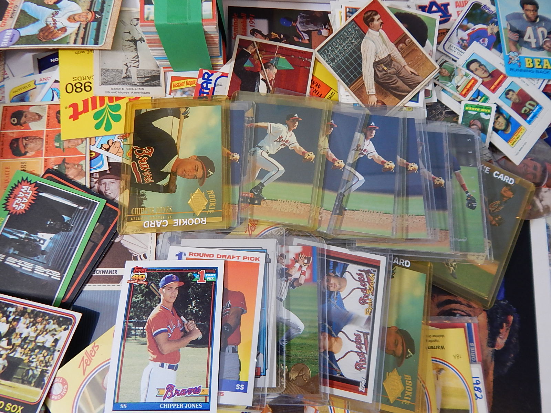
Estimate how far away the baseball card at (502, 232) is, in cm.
25.2
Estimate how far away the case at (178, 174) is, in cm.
24.9
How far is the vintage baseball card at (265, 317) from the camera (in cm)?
21.9
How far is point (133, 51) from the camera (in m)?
0.273
